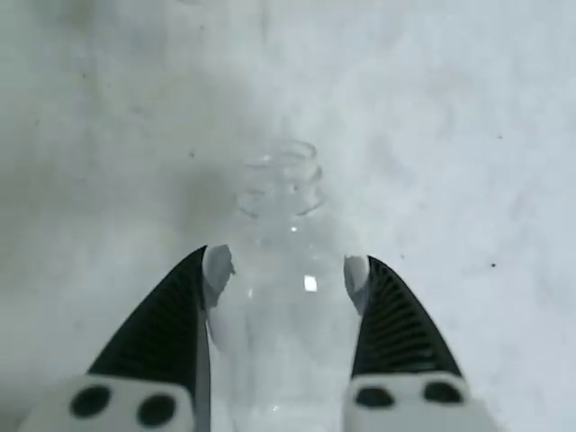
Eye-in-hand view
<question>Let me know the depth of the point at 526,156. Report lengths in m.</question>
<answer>0.137</answer>
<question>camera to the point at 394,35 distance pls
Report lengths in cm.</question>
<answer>12.6</answer>
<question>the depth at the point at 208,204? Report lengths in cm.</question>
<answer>13.7</answer>
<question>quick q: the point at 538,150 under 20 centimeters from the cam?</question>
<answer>Yes.</answer>
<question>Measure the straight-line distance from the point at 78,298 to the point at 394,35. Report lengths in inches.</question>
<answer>5.4</answer>
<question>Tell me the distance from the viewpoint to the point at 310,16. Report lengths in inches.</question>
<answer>4.9</answer>
